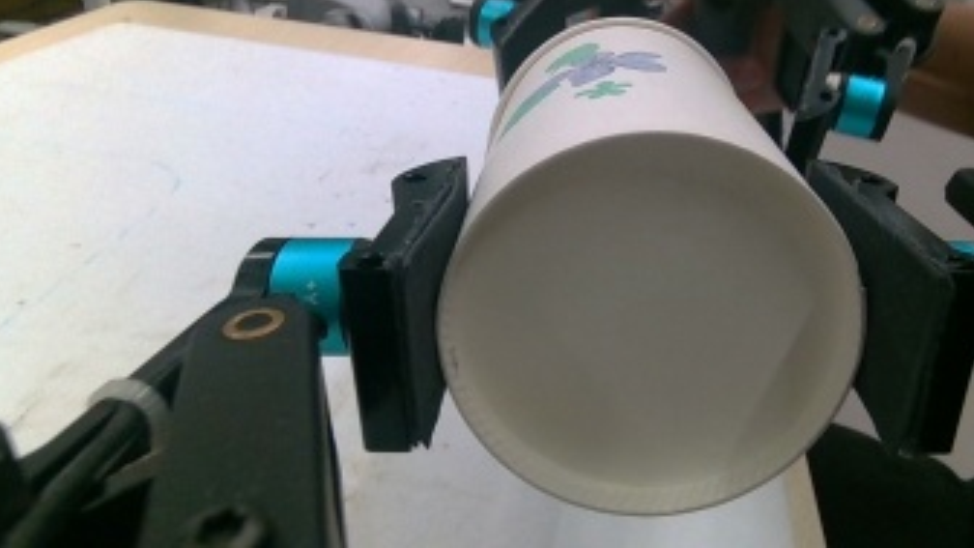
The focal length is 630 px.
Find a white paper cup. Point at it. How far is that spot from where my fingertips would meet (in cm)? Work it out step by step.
Where the fingertips would meet: at (633, 241), depth ~ 11.4 cm
White paper cup: at (650, 300), depth ~ 8.0 cm
Forward = object depth - fingertip depth = 8.0 - 11.4 = -3.4 cm
Right of the fingertips ~ -0.1 cm
Down from the fingertips ~ 0.5 cm
Straight-line distance = sqrt(forward**2 + right**2 + down**2) = sqrt((-3.4)**2 + (-0.1)**2 + 0.5**2) = 3.4 cm
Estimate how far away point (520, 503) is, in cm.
20.6
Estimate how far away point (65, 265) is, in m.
0.272
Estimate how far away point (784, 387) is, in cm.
8.2
